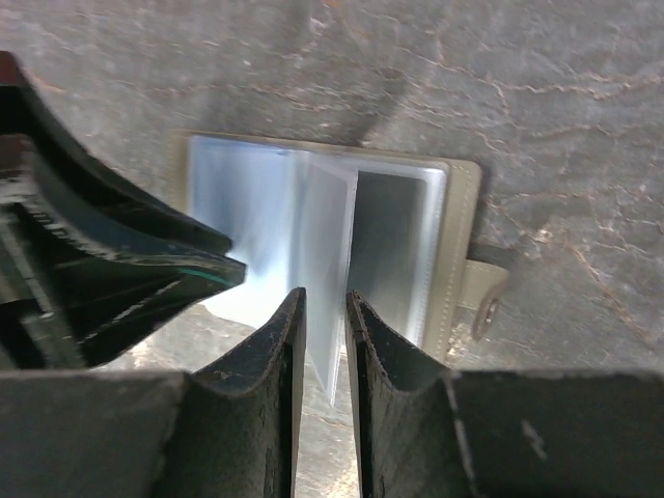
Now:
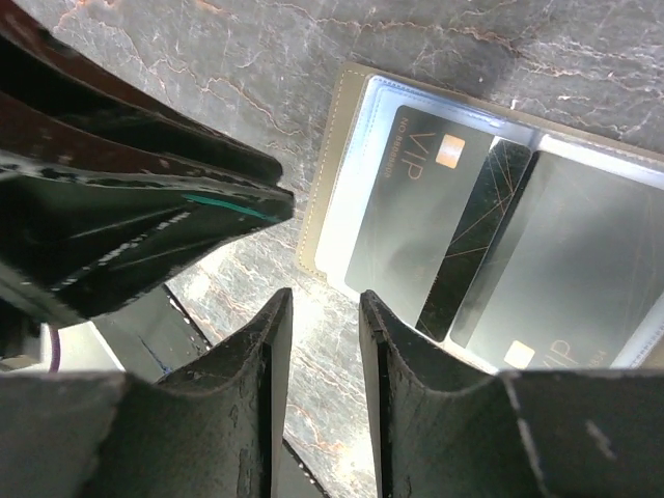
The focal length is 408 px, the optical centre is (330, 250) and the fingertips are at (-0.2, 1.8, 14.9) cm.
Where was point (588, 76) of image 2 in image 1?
[335, 108]
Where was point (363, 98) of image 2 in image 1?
[190, 147]
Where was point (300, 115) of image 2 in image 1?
[146, 168]
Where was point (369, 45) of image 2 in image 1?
[186, 105]
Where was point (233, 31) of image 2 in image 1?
[79, 107]
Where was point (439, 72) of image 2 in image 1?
[240, 118]
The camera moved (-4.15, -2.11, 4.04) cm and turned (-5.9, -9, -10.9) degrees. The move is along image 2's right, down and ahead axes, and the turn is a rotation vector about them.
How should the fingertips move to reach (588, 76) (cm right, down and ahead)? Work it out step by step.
Same point in image 1: (335, 108)
Lens distortion: small
Corrected for the turn = (335, 108) rotated by (5.9, 9, 10.9) degrees = (434, 66)
Shift in x = 434 - 588 = -154 px
Pixels from centre = 434 - 330 = 104 px
Depth = (focal length * move right - pixels from centre * move ahead) / shift = (408 * (-4.15) - 104 * 4.04) / (-154) = (-1693.2 - 420.16) / (-154) = -2113.36 / (-154) = 13.7 cm
Right of the camera = (x - centre x) * depth / focal length = (588 - 330) * 13.7 / 408 = 8.7 cm
Down from the camera = (y - centre y) * depth / focal length = (76 - 250) * 13.7 / 408 = -5.8 cm
From the fingertips = (right, down, depth) - fingertips = (8.7, -5.8, 13.7) - (-0.2, 1.8, 14.9) = (8.9, -7.6, -1.2) cm
Is that point where the fingertips would close? no
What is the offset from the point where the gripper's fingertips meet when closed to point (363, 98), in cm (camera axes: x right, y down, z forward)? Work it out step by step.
Same point in image 1: (190, 147)
Lens distortion: small
Corrected for the turn = (190, 147) rotated by (5.9, 9, 10.9) degrees = (280, 87)
Shift in x = 280 - 363 = -83 px
Pixels from centre = 280 - 330 = -50 px
Depth = (focal length * move right - pixels from centre * move ahead) / shift = (408 * (-4.15) - (-50) * 4.04) / (-83) = (-1693.2 - (-202)) / (-83) = -1491.2 / (-83) = 18.0 cm
Right of the camera = (x - centre x) * depth / focal length = (363 - 330) * 18.0 / 408 = 1.5 cm
Down from the camera = (y - centre y) * depth / focal length = (98 - 250) * 18.0 / 408 = -6.7 cm
From the fingertips = (right, down, depth) - fingertips = (1.5, -6.7, 18.0) - (-0.2, 1.8, 14.9) = (1.7, -8.5, 3.1) cm
Is that point where the fingertips would close? no
